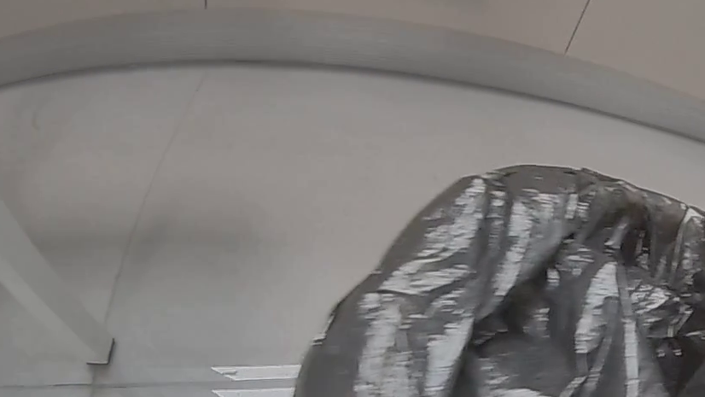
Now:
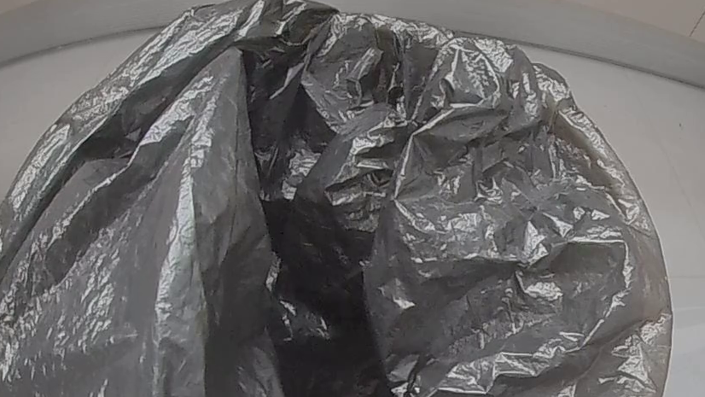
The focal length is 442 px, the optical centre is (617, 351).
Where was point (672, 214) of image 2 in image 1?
out of view
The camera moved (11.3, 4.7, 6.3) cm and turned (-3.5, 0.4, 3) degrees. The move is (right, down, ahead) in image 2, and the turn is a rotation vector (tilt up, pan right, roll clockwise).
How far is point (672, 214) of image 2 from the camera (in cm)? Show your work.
Same point in image 1: out of view, so can't triangulate
Estimated depth ≈ 57.1 cm
